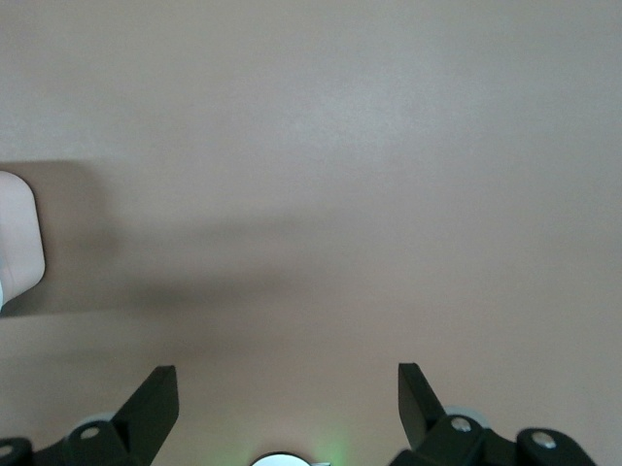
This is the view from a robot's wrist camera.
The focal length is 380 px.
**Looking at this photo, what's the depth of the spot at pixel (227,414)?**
It's 691 mm away.

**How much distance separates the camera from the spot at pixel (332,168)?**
607 mm from the camera.

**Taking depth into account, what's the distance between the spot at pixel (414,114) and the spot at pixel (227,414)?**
The distance is about 619 mm.

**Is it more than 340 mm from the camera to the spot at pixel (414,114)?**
yes

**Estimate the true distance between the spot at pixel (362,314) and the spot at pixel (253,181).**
294 mm or so.

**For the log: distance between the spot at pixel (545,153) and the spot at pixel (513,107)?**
The distance is about 94 mm.

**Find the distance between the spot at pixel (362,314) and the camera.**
That's 656 mm.

